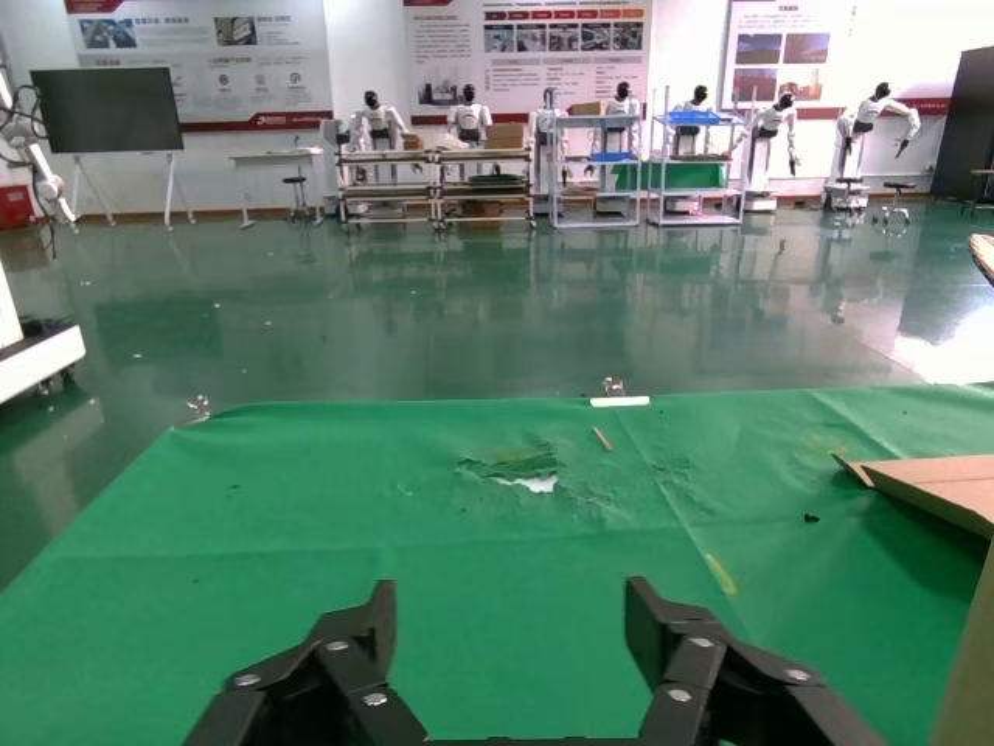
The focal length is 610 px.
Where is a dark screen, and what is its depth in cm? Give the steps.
Pixel: (107, 109)
Edges: (41, 112), (176, 109)
Span in the image = sqrt((176 - 41)^2 + (112 - 109)^2) = 135 px
Physical span ≈ 108.8 cm
Distance from the camera = focal length * physical span / span in the image = 610 * 108.8 / 135 = 491.6 cm
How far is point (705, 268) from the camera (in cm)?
393.5
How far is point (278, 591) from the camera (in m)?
0.471
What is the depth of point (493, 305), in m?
3.314
